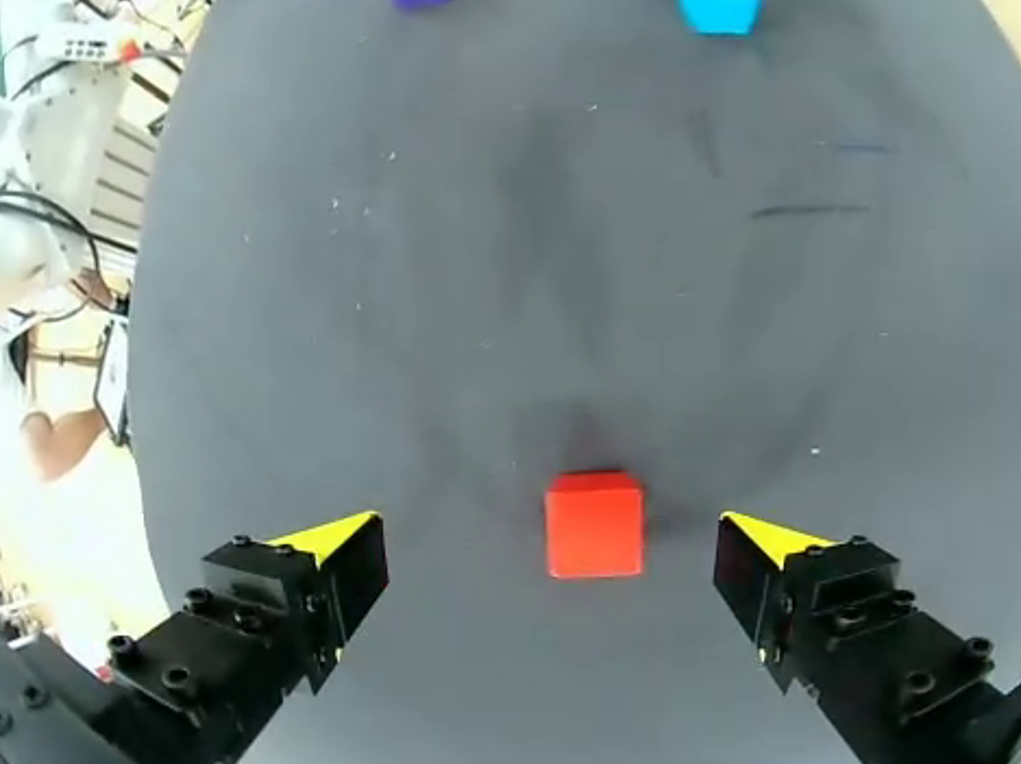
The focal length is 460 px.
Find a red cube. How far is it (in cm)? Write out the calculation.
Pixel: (593, 510)
Edge pixels: (547, 525), (641, 525)
Span in the image = 641 - 547 = 94 px
Real span: about 2.9 cm
Depth = focal length * real span / span in the image = 460 * 2.9 / 94 = 14.2 cm
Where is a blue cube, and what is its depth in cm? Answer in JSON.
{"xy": [719, 3], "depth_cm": 16.1}
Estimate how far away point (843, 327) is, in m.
0.168
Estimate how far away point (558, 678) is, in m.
0.165
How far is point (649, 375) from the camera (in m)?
0.171
